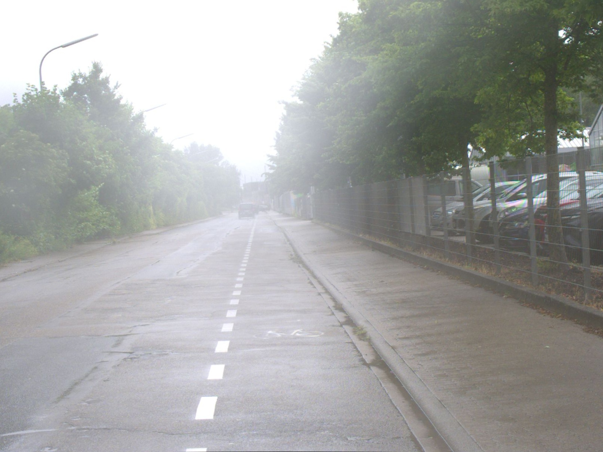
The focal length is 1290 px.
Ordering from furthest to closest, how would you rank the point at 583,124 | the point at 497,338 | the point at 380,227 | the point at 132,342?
the point at 380,227, the point at 583,124, the point at 132,342, the point at 497,338

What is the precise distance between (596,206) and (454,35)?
5254 mm

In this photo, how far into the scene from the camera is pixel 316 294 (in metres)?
19.7

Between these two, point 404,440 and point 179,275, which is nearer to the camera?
point 404,440

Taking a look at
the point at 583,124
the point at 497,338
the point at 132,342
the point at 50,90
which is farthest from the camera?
the point at 50,90

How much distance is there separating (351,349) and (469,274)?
315 inches

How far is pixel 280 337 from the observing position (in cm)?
1382

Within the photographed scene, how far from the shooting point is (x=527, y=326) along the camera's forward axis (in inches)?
514

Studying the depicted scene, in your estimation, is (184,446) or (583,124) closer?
(184,446)

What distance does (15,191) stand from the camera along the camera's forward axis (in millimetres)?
49260

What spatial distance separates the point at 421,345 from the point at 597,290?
7.09 ft

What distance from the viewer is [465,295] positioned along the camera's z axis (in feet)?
57.3

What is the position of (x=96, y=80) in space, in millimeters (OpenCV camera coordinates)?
(-11249, -7949, 70695)

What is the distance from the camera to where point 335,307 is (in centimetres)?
1726

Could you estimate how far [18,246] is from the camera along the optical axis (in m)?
41.9

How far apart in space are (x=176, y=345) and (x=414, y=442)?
588 cm

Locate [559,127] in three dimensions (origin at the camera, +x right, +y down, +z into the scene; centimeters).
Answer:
(342, -130, 1718)

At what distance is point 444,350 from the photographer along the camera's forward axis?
1184 centimetres

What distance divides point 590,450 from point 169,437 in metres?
2.69

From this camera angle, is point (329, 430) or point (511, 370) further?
point (511, 370)

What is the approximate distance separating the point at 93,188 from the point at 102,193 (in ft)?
9.94

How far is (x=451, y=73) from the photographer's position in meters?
18.7

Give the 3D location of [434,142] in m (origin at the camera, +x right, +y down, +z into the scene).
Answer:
(3.04, -1.89, 29.56)
